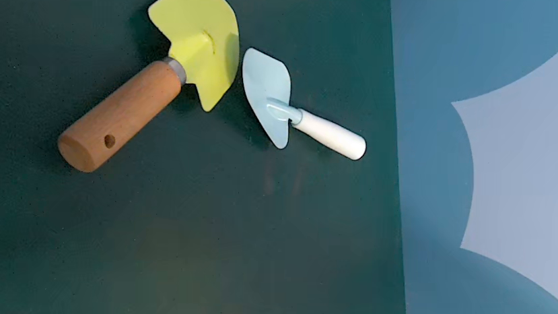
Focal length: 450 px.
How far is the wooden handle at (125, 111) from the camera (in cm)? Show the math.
Actual size ≈ 7.7 cm
Endpoints: (67, 161), (173, 70)
Size in the image = sqrt((173 - 67)^2 + (161 - 70)^2) = 140 px
Distance = focal length * actual size / size in the image = 450 * 7.7 / 140 = 24.8 cm
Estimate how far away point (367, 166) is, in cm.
57.9
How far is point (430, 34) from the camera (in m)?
0.705
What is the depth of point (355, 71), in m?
0.553
